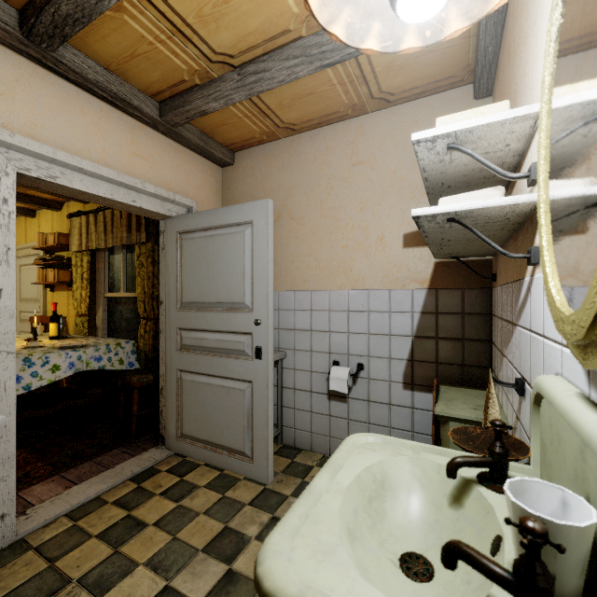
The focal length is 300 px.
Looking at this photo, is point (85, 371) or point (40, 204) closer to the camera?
point (85, 371)

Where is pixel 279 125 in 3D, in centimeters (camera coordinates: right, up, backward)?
(-17, 153, -265)

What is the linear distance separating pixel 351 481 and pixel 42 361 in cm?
328

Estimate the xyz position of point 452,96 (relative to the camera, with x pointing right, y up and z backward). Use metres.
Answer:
(1.13, 1.48, -2.19)

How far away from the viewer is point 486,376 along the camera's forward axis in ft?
6.86

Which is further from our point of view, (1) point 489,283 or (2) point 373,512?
(1) point 489,283

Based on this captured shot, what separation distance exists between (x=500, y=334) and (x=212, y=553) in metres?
2.00

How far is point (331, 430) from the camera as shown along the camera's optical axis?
263 cm

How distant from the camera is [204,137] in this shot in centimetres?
277

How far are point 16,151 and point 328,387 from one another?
2.66 m

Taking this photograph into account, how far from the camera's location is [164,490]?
2.17 meters

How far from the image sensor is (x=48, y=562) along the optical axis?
1578 mm

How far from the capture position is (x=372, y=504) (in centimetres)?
76

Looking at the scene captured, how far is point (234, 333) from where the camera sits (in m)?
2.36

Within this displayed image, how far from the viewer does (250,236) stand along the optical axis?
2.28m

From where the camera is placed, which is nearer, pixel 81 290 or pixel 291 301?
pixel 291 301

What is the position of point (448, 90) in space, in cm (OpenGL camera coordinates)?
(110, 153, -220)

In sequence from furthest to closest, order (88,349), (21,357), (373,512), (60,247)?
1. (60,247)
2. (88,349)
3. (21,357)
4. (373,512)

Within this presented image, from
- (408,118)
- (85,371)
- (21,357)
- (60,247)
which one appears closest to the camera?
(408,118)

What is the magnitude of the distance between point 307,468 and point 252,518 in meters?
0.66

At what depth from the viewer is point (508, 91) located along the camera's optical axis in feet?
4.64

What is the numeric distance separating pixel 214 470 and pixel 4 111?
107 inches

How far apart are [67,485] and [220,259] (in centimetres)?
203
